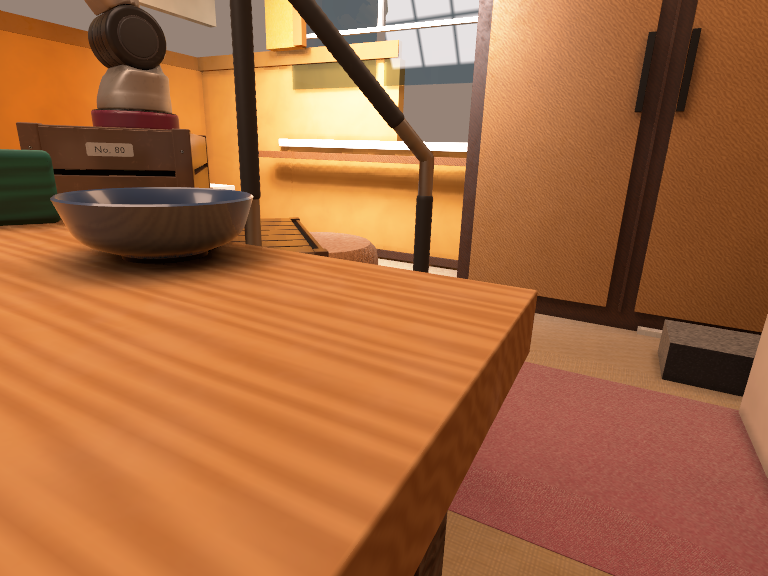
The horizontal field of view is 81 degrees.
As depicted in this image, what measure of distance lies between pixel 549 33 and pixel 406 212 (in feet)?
5.198

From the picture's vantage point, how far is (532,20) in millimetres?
2143

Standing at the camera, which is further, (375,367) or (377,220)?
(377,220)

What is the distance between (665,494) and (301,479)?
4.510 feet

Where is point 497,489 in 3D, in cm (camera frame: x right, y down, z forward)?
(29.5, 52.4, 116.9)

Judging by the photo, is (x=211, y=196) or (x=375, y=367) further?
(x=211, y=196)

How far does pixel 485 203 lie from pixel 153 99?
5.926 ft

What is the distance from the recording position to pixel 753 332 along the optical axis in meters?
2.061

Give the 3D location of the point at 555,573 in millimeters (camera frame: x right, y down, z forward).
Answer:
(359, 597, 940)

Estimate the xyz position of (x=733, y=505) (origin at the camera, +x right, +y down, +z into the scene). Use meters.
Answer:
(0.887, 0.552, 1.142)

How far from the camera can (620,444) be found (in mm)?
1371

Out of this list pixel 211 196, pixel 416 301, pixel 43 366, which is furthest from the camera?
pixel 211 196

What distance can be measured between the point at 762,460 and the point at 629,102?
5.033ft

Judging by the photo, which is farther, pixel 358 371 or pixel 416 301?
pixel 416 301

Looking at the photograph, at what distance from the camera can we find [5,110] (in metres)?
2.838

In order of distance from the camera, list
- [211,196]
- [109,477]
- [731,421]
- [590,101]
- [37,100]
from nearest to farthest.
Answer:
[109,477] < [211,196] < [731,421] < [590,101] < [37,100]

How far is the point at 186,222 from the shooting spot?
32.7 cm

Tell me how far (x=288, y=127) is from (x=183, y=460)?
12.959ft

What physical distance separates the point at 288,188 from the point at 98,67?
5.204ft

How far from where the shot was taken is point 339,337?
23.0cm

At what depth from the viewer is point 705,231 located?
2.028 meters

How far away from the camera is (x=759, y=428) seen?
1.363 meters

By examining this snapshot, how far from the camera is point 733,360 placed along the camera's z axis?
5.459 feet
